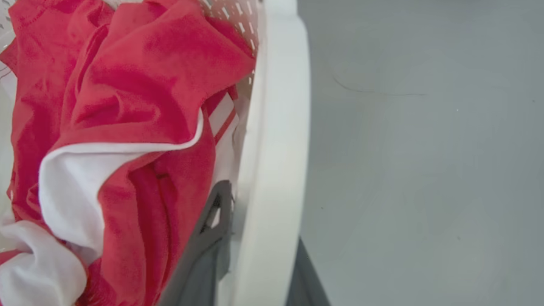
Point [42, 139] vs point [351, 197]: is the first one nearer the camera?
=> Yes
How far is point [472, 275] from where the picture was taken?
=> 217 mm
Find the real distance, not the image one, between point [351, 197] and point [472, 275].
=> 94 mm
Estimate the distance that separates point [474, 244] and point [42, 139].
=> 294 mm
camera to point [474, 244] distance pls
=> 217 mm
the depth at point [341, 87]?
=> 222 mm
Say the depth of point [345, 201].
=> 222 mm
